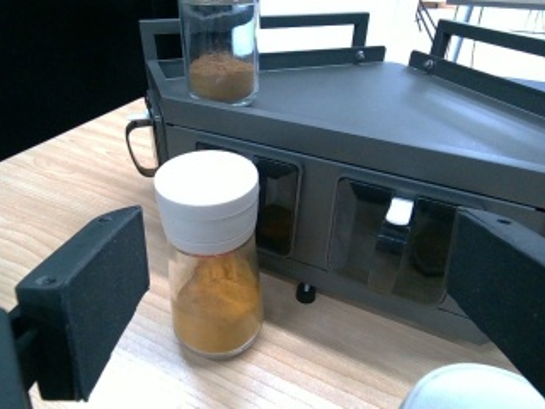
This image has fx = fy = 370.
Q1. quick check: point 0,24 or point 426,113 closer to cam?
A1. point 426,113

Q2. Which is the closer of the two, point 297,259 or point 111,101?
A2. point 297,259

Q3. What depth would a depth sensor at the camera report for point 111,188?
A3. approx. 43.1 centimeters

